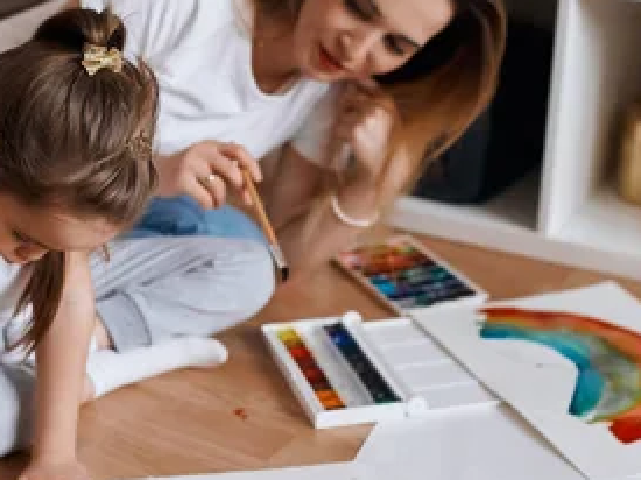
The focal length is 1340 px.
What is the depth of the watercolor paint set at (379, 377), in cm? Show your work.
Edge pixels: (261, 327), (496, 403)
Physical span ≈ 26.9 cm
Apparent span = √((496 - 261)² + (403 - 327)²) = 247 px
Depth = focal length × physical span / apparent span = 1340 × 26.9 / 247 = 145.9 cm
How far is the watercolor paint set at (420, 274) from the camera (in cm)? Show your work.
Edge pixels: (334, 261), (486, 297)
Physical span ≈ 19.7 cm
Apparent span = √((486 - 334)² + (297 - 261)²) = 156 px
Depth = focal length × physical span / apparent span = 1340 × 19.7 / 156 = 169.2 cm
